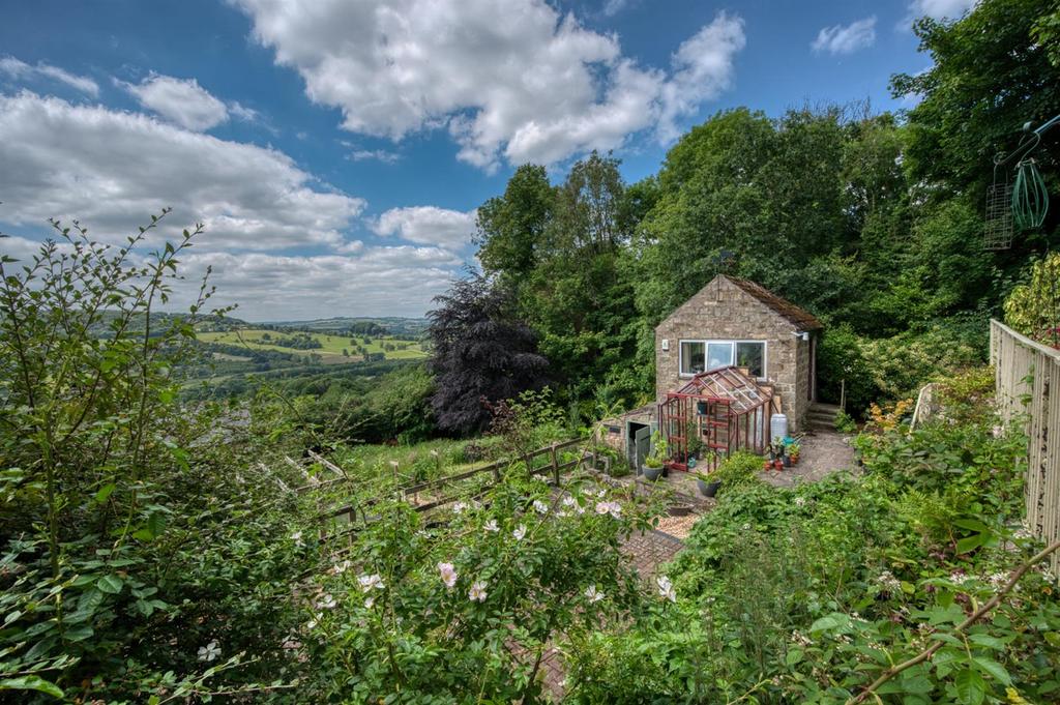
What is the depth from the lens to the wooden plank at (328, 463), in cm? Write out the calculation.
Edge pixels: (308, 451), (349, 477)
Actual span parallel to the image plane ≈ 27.4 cm
Span in the image = √((349 − 308)² + (477 − 451)²) = 49 px
Focal length ≈ 400 px
Depth = focal length × actual span ÷ span in the image = 400 × 27.4 ÷ 49 = 223.7 cm
